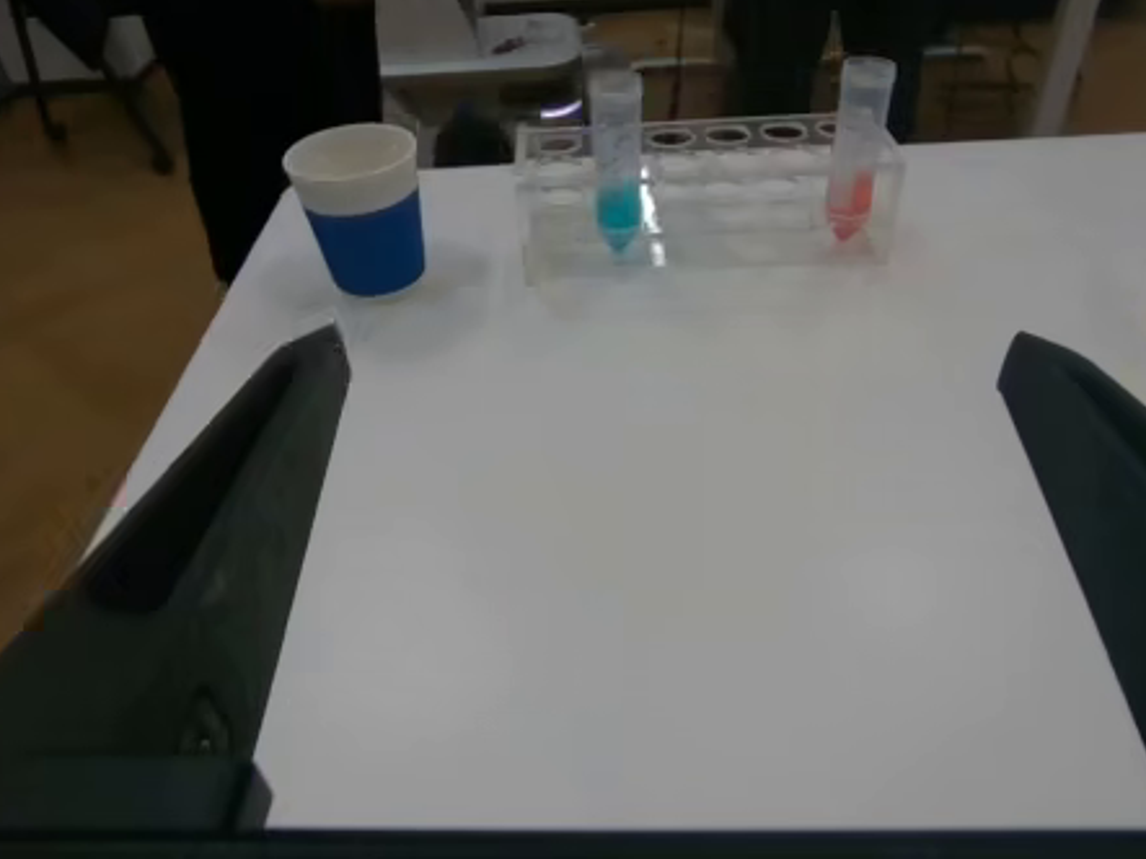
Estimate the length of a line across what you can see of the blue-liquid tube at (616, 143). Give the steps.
True size ≈ 11.0 cm
Endpoints: (616, 71), (616, 252)
Apparent size = 252 − 71 = 181 px
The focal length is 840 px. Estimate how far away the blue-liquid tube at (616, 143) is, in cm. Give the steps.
Distance = focal length × true size / apparent size = 840 × 11.0 / 181 = 51.0 cm
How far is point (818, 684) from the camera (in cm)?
32.5
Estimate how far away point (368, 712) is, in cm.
32.3
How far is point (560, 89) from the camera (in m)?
2.159
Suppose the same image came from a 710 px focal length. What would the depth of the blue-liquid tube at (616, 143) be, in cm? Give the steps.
Distance = focal length × true size / apparent size = 710 × 11.0 / 181 = 43.1 cm
